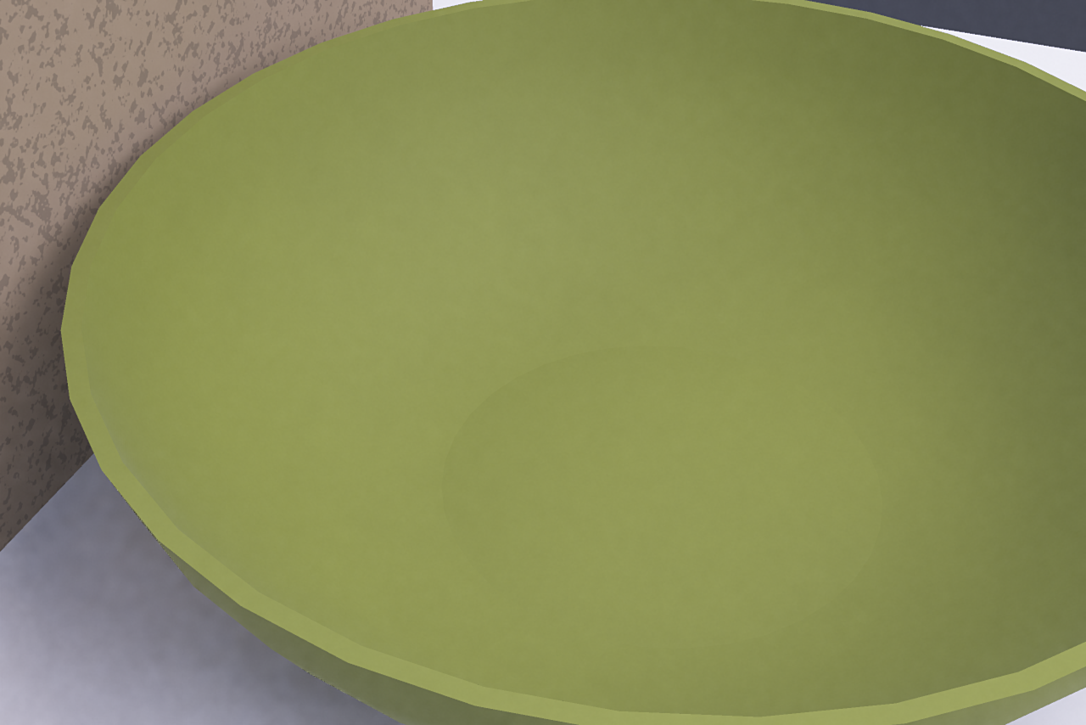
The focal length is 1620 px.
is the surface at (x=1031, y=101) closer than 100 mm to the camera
No.

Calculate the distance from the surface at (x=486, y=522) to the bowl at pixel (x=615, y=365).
About 50 mm.

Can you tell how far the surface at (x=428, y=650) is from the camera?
I'd say 253 mm.

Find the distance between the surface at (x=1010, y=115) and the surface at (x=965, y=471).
About 72 mm, straight-line.

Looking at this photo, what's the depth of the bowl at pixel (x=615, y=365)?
318 mm or so.

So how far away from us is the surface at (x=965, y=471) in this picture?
291 mm, roughly.

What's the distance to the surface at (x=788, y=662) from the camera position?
I'd estimate 258 mm.

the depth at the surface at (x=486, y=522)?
284 mm from the camera.

